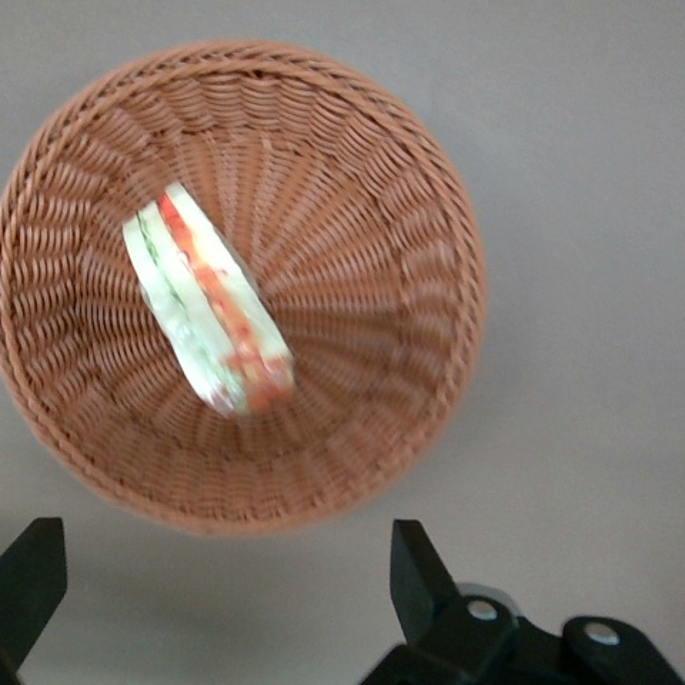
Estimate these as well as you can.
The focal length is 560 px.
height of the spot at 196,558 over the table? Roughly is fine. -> approximately 0 millimetres
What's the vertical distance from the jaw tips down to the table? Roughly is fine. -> approximately 229 millimetres
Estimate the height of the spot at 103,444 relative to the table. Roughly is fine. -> approximately 38 millimetres
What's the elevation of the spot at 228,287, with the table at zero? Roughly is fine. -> approximately 95 millimetres
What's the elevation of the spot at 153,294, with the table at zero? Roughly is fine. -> approximately 80 millimetres
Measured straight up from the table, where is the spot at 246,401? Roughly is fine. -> approximately 131 millimetres
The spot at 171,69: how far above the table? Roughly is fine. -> approximately 54 millimetres
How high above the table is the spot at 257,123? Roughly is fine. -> approximately 17 millimetres
